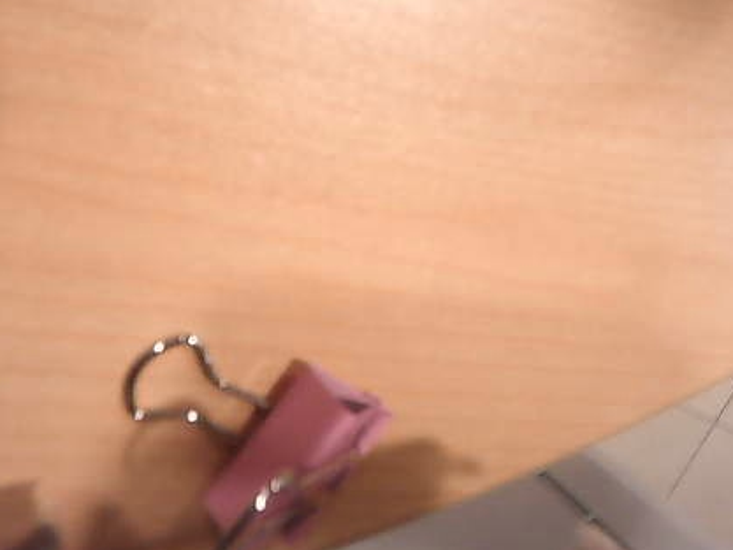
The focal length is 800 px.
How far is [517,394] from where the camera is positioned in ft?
0.434

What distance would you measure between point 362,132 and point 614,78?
3.9cm

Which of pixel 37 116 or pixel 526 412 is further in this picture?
pixel 526 412

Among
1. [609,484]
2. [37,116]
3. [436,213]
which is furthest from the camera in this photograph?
[609,484]

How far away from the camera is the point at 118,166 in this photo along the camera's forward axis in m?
0.099

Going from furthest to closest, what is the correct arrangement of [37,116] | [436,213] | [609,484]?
[609,484]
[436,213]
[37,116]

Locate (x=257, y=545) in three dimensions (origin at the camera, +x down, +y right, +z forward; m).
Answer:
(0.040, -0.016, 0.121)

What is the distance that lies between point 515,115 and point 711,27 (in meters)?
0.034

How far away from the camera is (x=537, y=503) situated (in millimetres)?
557

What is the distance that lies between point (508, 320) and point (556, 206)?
0.77 inches

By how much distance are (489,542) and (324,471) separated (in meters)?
0.455

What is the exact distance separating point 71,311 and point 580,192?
0.246 ft

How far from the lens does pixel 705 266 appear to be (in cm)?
13.5

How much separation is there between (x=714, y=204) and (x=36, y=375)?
0.106 metres

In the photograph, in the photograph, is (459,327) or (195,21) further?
(459,327)

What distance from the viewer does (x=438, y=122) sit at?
0.110 meters

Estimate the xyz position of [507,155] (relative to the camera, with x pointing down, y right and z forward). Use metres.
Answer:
(-0.017, 0.021, 0.115)

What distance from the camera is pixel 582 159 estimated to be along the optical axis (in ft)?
0.391

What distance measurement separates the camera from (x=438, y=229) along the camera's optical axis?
0.116 m

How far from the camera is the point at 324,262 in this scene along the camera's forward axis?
0.113 meters

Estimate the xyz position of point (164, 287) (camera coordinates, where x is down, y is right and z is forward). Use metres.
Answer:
(0.002, -0.027, 0.107)

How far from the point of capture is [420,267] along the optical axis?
0.118m

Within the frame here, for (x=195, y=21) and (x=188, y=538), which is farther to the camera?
(x=188, y=538)
